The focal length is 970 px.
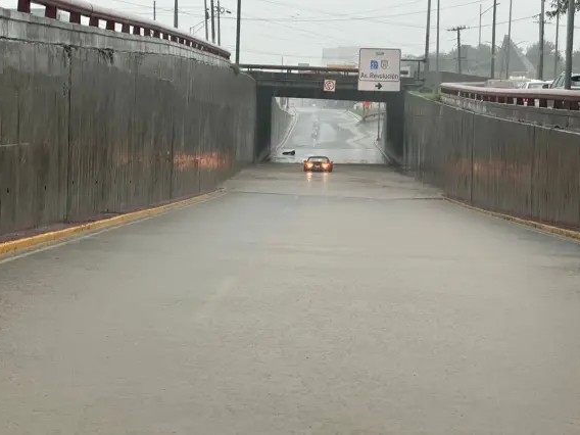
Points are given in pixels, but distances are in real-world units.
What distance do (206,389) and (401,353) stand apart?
1.90 m

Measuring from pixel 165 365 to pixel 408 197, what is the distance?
3440 cm

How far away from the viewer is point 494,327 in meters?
8.96

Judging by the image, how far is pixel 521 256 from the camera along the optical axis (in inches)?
592

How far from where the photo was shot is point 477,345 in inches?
321

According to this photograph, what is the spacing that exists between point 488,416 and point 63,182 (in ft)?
37.0

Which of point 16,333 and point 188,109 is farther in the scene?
point 188,109

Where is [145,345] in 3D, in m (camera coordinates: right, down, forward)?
(-1.16, 1.03, 7.83)

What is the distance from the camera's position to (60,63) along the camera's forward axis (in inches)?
623

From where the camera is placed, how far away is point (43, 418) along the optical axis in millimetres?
5810

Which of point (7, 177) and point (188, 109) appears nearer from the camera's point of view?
point (7, 177)

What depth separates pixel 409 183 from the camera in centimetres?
5509

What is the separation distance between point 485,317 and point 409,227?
1203cm

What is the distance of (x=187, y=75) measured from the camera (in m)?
29.2

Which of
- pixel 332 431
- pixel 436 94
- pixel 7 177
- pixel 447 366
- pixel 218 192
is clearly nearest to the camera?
pixel 332 431

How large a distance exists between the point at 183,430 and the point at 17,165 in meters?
9.00

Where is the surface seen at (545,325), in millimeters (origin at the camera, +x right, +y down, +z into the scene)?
(2398, 1010, 9135)

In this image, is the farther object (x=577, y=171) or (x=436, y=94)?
(x=436, y=94)

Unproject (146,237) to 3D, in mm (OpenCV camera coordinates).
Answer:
(-2370, 329, 16068)

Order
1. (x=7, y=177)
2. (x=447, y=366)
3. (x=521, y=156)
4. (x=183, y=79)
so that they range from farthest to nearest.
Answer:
(x=183, y=79) > (x=521, y=156) > (x=7, y=177) > (x=447, y=366)

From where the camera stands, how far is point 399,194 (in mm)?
44334

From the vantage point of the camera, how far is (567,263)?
1402 cm

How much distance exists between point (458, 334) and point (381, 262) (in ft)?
17.1
